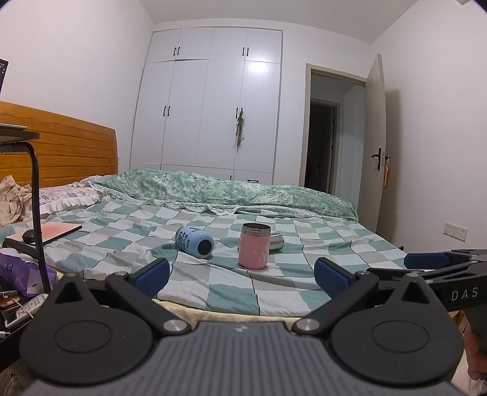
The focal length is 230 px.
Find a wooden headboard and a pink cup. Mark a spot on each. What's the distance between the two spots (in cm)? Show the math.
Wooden headboard: at (73, 149), depth ≈ 138.0 cm
Pink cup: at (254, 241), depth ≈ 58.2 cm
Difference in the image plane ≈ 146.3 cm
Depth difference = 138.0 - 58.2 = 79.8 cm
Total distance = √(difference in the image plane² + depth difference²) = √(146.3² + 79.8²) = 166.6 cm
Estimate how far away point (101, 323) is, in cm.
5.2
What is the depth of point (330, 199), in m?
1.443
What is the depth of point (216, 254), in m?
0.667
